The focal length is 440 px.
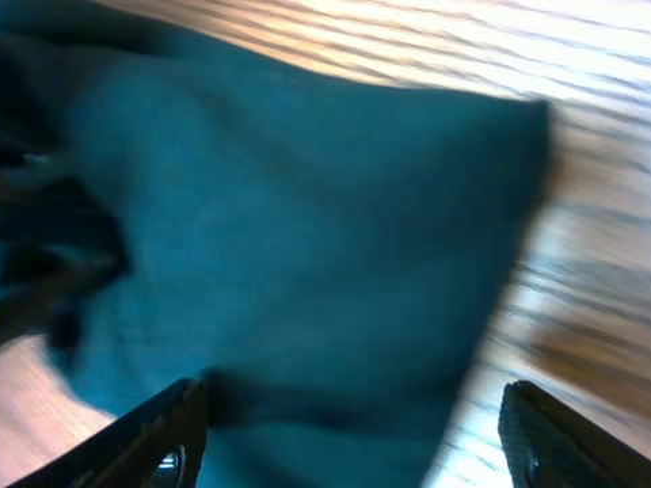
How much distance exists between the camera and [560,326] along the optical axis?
0.336 ft

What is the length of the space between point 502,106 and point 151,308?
0.432 ft

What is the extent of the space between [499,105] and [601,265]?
0.147 ft

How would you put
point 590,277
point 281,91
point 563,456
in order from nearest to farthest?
point 563,456
point 590,277
point 281,91

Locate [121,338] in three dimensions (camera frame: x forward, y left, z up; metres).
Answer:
(0.169, 0.076, -0.035)

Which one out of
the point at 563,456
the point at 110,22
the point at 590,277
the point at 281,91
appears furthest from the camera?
the point at 110,22

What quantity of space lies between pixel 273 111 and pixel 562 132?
7.9cm

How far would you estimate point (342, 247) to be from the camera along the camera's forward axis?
0.122 meters

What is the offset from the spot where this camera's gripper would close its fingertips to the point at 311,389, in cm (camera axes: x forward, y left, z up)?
(3.6, 1.0, -0.9)

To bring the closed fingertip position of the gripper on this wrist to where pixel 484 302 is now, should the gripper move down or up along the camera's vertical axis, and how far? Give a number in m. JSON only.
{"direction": "up", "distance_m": 0.019}

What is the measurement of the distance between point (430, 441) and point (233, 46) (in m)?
0.134

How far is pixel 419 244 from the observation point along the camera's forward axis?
11.3 cm

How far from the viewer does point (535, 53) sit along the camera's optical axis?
0.101 metres

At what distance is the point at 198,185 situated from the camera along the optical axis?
0.477ft

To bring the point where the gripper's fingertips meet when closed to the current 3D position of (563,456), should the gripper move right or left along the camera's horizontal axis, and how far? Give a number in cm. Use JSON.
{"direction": "right", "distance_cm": 3.1}

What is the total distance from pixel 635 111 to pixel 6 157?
189mm

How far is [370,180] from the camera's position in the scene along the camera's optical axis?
0.117 m

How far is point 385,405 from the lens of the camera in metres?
0.122

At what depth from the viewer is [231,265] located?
142mm

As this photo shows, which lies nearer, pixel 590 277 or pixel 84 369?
pixel 590 277

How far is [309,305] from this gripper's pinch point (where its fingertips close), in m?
0.040

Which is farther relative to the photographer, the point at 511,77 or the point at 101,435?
the point at 511,77

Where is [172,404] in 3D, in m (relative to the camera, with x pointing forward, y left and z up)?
(0.081, 0.027, -0.029)

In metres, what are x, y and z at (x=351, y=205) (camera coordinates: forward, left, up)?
(0.120, -0.007, 0.011)

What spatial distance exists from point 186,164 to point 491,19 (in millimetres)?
100

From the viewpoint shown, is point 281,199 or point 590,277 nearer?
point 590,277

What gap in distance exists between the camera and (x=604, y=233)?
0.316 ft
